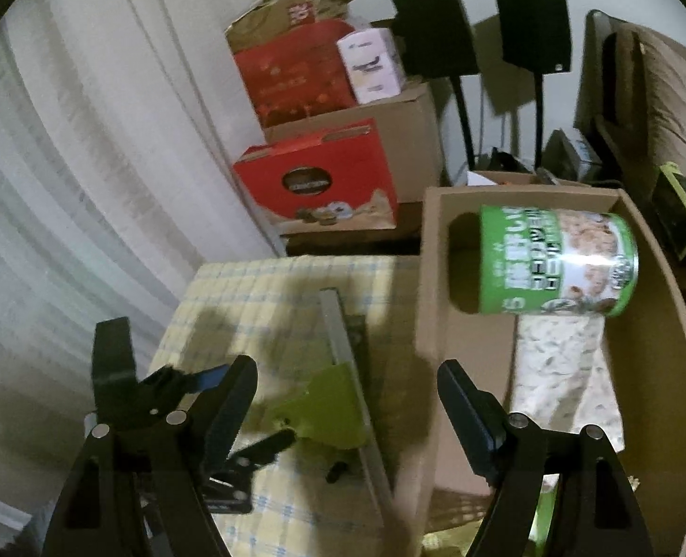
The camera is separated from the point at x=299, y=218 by 69.1 centimeters.
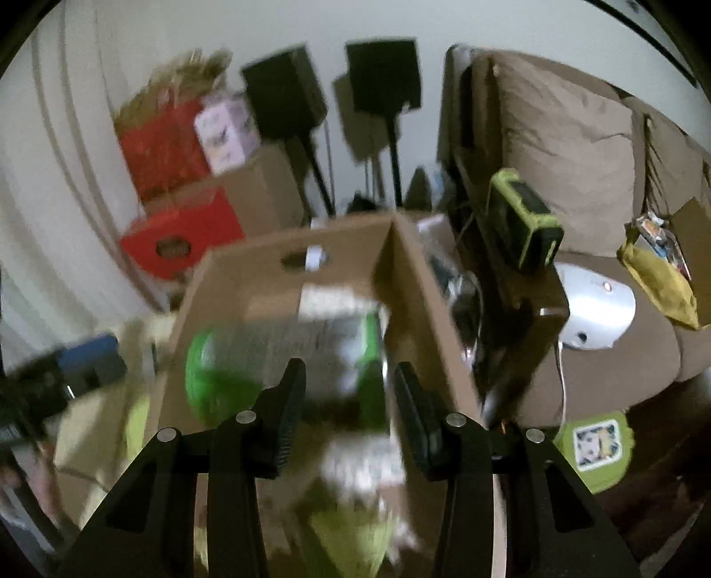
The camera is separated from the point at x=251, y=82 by 46.0 centimeters.
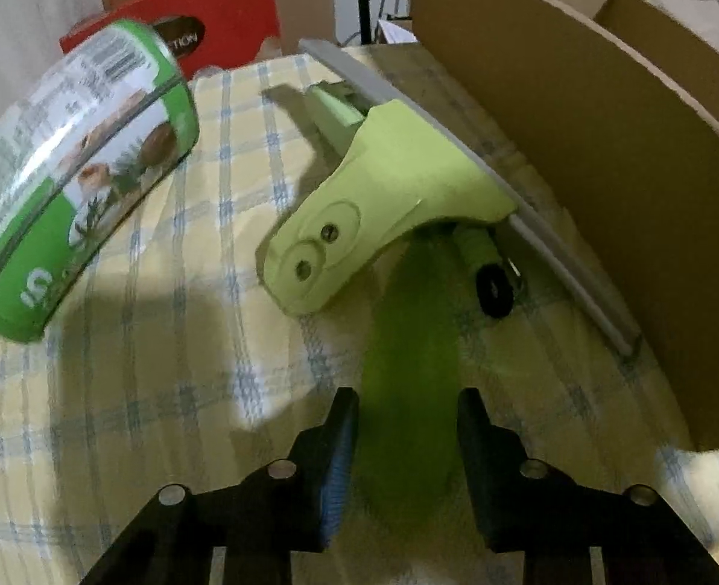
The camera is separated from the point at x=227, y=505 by 7.1 centimeters.
